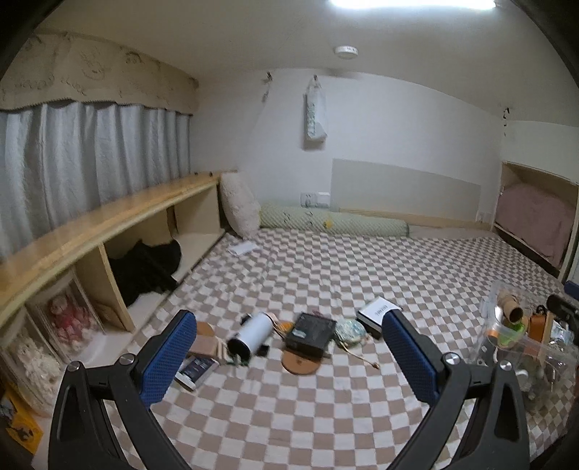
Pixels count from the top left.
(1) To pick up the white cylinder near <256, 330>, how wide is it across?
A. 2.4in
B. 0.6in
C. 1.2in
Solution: A
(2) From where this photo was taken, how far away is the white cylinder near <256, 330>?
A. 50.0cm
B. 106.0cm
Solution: A
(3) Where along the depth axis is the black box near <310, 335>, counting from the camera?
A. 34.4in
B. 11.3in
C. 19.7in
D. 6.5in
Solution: C
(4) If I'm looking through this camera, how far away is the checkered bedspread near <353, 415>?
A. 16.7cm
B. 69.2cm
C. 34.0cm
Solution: C
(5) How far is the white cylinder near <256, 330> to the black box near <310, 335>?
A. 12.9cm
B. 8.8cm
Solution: A
